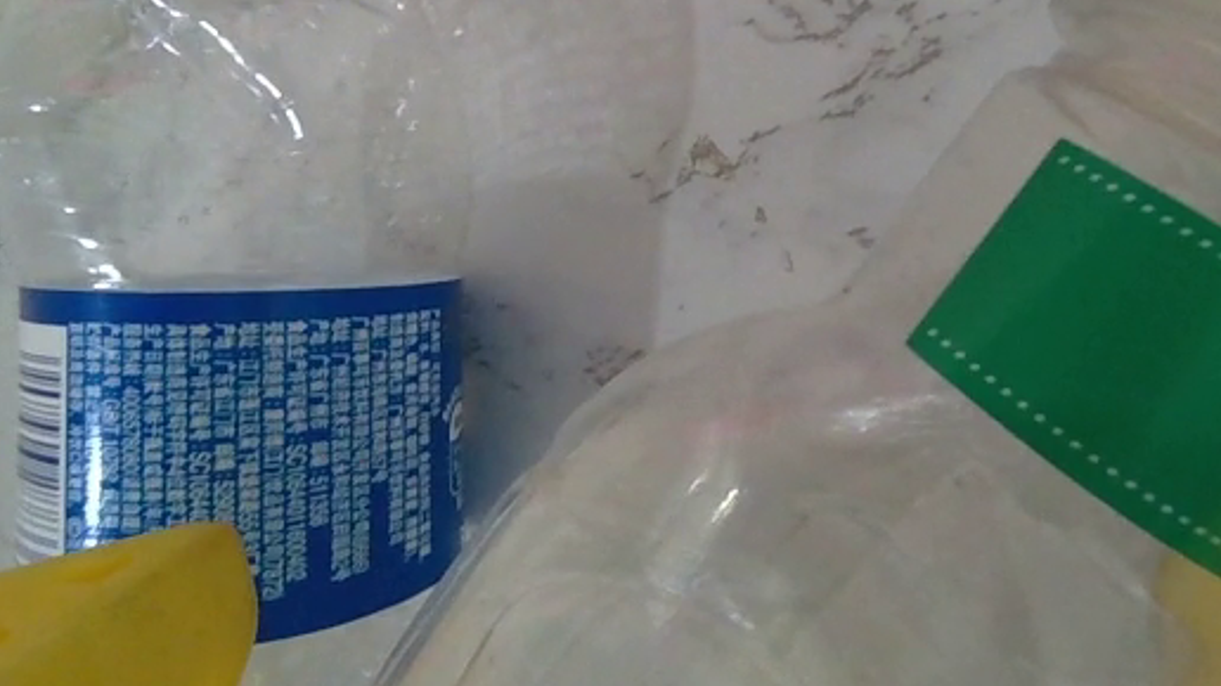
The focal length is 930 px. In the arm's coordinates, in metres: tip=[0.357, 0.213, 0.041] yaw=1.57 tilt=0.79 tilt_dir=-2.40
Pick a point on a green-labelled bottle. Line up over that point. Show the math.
Green-labelled bottle: at (890, 545)
Spot straight below the gripper: (794, 546)
Offset right in the image ≈ 0.011 m
Offset up in the image ≈ 0.001 m
Image right, in the arm's axes = (cos(yaw), sin(yaw)) = (cos(1.57), sin(1.57)) = (0.001, 1.000)
Image up, in the arm's axes = (-sin(yaw), cos(yaw)) = (-1.000, 0.001)
Move = offset right × image right + offset up × image up = 0.011 × (0.001, 1.000) + 0.001 × (-1.000, 0.001) = (-0.001, 0.011) m
New position = tip + move = (0.357, 0.213) + (-0.001, 0.011) = (0.356, 0.224) m
Length of the move = √((-0.001)² + 0.011²) = 0.011 m
Lined up before the move (within 0.02 m)? 0.011 < 0.02, so yes
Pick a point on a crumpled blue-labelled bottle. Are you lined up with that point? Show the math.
Crumpled blue-labelled bottle: at (228, 379)
Spot straight below the gripper: (794, 546)
Offset right in the image ≈ -0.051 m
Offset up in the image ≈ 0.019 m
Image right, in the arm's axes = (cos(yaw), sin(yaw)) = (cos(1.57), sin(1.57)) = (0.001, 1.000)
Image up, in the arm's axes = (-sin(yaw), cos(yaw)) = (-1.000, 0.001)
Move = offset right × image right + offset up × image up = -0.051 × (0.001, 1.000) + 0.019 × (-1.000, 0.001) = (-0.019, -0.051) m
New position = tip + move = (0.357, 0.213) + (-0.019, -0.051) = (0.338, 0.162) m
Length of the move = √((-0.019)² + (-0.051)²) = 0.054 m
Lined up (within 0.02 m)? 0.054 ≥ 0.02, so no
